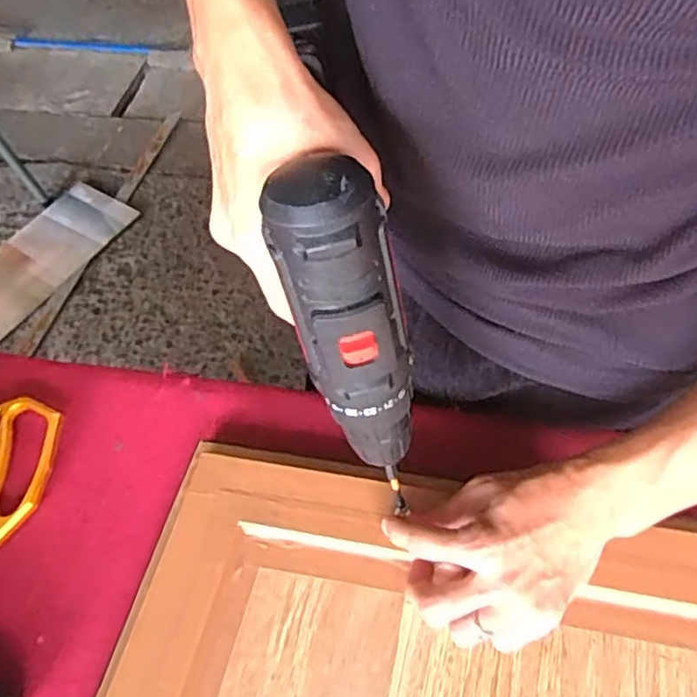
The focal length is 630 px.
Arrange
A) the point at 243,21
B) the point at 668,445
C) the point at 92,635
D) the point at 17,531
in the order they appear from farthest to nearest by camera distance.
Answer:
the point at 17,531 → the point at 92,635 → the point at 668,445 → the point at 243,21

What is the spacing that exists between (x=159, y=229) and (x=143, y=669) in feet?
4.699

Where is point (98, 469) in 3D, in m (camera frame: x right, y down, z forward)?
(-0.189, 0.090, 0.512)

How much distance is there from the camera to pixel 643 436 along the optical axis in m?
0.332

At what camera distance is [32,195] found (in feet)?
5.965

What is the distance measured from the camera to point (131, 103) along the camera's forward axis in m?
2.038

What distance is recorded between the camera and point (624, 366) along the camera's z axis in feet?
1.136

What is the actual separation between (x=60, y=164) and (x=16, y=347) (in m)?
0.671

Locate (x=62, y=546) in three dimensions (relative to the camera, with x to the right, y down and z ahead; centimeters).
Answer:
(-20.2, 13.9, 48.7)

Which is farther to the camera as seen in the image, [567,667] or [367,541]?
[367,541]

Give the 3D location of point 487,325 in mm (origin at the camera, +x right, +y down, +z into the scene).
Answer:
(89, -15, 390)

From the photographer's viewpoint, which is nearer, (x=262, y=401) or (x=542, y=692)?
(x=542, y=692)

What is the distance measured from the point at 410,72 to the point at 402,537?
26.9cm

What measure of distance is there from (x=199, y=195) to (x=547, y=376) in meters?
1.504

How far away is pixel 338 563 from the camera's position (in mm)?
428

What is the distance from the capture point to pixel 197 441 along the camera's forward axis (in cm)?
50.2

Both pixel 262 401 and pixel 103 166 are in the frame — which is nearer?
pixel 262 401

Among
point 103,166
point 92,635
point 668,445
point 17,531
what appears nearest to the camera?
point 668,445

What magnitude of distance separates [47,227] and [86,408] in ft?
4.459

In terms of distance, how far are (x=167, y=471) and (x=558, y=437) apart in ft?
0.956

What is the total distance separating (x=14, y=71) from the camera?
7.336 feet

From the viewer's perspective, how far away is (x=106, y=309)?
156.1cm

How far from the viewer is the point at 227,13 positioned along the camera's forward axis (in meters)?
0.254
